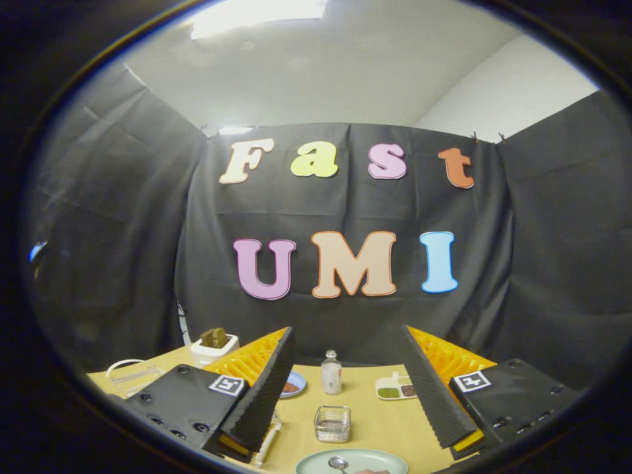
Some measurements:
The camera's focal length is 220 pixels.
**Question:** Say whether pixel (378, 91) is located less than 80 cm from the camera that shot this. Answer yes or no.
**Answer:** no

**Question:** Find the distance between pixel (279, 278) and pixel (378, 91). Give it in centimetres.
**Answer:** 265.6 cm

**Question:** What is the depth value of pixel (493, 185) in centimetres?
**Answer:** 87.2 cm

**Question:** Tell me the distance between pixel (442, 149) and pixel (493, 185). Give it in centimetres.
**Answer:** 38.4 cm

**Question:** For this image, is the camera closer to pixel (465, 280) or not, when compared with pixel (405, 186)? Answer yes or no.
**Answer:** yes

